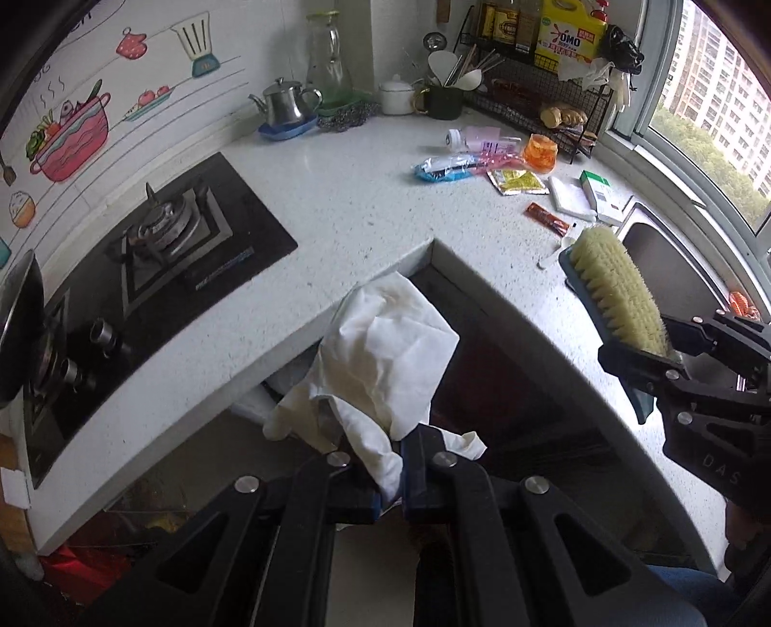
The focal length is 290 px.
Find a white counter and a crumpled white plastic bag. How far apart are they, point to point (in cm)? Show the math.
White counter: pixel (338, 208), depth ~ 37.8 cm
Crumpled white plastic bag: pixel (386, 357), depth ~ 10.6 cm
Difference in the image plane ~ 18.6 cm
Depth difference = 37.8 - 10.6 = 27.2 cm
Straight-line distance = sqrt(difference in the image plane**2 + depth difference**2) = sqrt(18.6**2 + 27.2**2) = 33.0 cm
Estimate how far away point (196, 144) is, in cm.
46.1
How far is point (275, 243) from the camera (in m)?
0.342
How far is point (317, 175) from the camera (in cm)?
41.9
